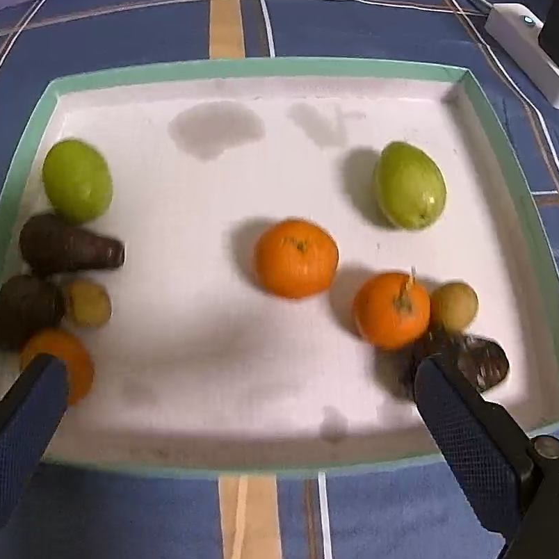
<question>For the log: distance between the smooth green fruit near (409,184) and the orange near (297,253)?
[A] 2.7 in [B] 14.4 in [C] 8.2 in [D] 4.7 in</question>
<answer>A</answer>
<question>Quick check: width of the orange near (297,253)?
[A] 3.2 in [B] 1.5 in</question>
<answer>B</answer>
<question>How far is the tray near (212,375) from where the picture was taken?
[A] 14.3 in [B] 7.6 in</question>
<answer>B</answer>
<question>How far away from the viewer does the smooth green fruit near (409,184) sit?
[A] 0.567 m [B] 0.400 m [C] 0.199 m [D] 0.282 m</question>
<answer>C</answer>
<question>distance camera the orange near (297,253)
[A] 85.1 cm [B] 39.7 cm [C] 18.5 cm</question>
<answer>C</answer>
